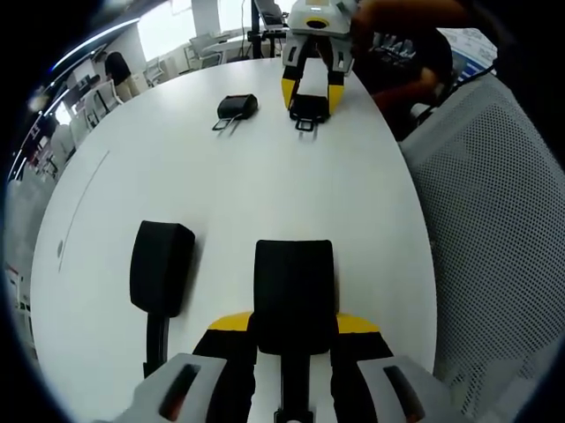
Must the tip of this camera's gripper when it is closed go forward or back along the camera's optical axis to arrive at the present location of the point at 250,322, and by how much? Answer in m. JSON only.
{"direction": "back", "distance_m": 0.025}

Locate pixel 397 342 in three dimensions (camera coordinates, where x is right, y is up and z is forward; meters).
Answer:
(0.088, -0.097, 0.112)

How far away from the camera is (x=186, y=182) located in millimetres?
181

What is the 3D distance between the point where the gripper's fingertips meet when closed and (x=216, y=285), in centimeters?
6.5

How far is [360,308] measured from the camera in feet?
0.416

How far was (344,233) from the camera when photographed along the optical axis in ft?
0.506

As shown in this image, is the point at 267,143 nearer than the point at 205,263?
No

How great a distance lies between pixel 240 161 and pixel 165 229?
0.109m

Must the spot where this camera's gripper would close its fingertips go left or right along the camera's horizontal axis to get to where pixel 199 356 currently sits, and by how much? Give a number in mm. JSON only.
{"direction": "left", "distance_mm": 41}

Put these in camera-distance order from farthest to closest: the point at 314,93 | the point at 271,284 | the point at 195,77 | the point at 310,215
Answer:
1. the point at 195,77
2. the point at 314,93
3. the point at 310,215
4. the point at 271,284

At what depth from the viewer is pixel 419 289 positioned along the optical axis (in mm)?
130

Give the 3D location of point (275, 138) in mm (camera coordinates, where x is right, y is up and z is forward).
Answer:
(-17, 103, 208)

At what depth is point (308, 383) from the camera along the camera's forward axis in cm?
8.9

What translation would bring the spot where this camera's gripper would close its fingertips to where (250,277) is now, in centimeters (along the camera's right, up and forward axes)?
(-3.4, 1.7, 2.3)

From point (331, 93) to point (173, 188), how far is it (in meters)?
0.232

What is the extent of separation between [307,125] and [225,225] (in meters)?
0.162

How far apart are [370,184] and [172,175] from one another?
0.224m

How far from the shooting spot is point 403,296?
5.06 inches

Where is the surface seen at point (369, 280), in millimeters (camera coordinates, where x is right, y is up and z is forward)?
(64, -46, 136)

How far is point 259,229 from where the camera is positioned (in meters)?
0.156

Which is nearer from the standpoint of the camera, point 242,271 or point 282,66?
point 242,271

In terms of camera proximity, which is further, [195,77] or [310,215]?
[195,77]

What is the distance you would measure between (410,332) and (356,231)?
105mm

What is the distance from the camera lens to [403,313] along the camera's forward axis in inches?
4.81

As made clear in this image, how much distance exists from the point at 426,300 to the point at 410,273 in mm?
32

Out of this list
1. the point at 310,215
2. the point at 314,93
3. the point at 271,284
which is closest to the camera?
the point at 271,284

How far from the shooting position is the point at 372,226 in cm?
15.7
